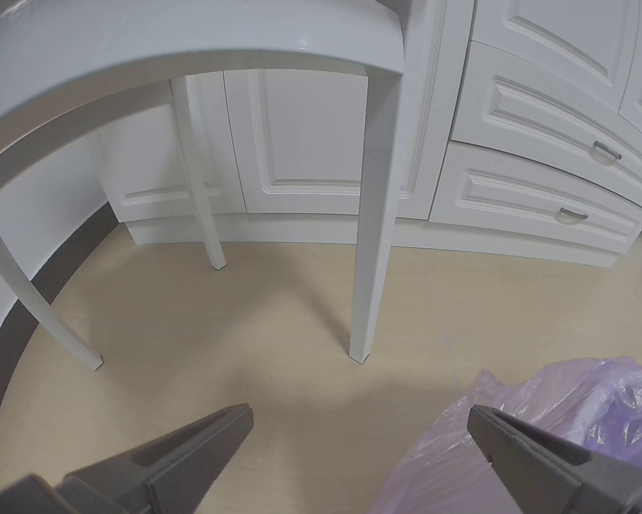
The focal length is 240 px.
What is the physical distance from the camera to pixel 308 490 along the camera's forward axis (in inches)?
8.00

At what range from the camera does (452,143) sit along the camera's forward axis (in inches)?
15.40

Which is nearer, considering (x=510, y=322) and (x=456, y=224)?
(x=510, y=322)

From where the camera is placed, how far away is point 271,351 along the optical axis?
0.364 m

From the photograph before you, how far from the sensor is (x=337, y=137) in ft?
1.382

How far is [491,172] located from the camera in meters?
0.409

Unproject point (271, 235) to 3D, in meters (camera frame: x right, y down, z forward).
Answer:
(-0.119, -0.053, 0.585)

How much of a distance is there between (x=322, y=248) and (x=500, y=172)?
0.431 meters

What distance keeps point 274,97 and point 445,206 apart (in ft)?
1.302

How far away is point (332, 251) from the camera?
0.562 meters

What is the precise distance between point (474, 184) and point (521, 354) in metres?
0.353

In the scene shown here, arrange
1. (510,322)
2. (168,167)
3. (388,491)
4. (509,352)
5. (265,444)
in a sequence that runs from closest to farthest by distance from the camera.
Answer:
(388,491) < (265,444) < (509,352) < (510,322) < (168,167)

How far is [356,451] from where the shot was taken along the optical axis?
0.781ft

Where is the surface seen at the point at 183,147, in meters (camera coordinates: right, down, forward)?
(-0.230, -0.185, 0.363)

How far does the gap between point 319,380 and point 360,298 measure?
0.156 metres

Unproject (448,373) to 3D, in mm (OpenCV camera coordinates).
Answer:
(196, 180, 309)

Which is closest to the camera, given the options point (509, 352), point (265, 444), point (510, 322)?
point (265, 444)

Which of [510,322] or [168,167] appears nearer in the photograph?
[510,322]

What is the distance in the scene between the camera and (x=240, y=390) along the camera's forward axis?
0.312 m

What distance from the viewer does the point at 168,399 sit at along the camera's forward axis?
300 mm

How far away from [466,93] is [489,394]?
50.3cm

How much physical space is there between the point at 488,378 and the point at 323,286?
347mm

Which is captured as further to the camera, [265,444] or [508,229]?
[508,229]
